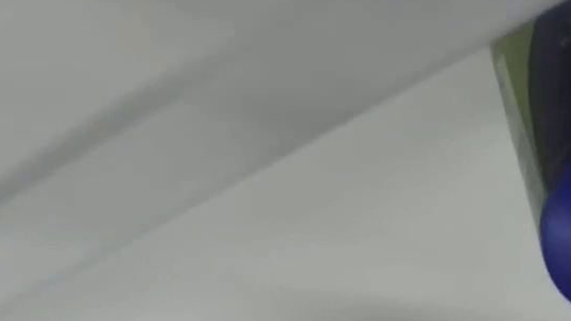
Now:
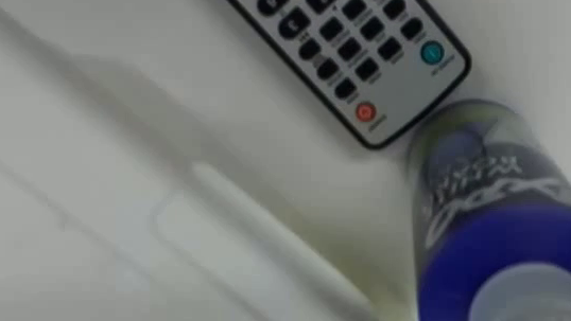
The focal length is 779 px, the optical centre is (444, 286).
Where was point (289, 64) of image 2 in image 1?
out of view
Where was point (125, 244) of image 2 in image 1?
out of view
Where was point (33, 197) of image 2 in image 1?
out of view
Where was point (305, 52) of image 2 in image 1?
out of view
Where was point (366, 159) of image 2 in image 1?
out of view
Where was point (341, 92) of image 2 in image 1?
out of view
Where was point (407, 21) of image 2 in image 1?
out of view
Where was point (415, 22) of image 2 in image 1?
out of view
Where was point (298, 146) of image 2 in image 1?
out of view
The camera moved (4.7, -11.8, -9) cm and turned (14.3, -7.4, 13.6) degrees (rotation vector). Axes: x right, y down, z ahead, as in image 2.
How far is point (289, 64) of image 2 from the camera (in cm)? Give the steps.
In image 1: out of view, so can't triangulate
Depth ≈ 26.9 cm
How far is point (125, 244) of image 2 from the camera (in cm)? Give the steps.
In image 1: out of view, so can't triangulate
Depth ≈ 18.8 cm
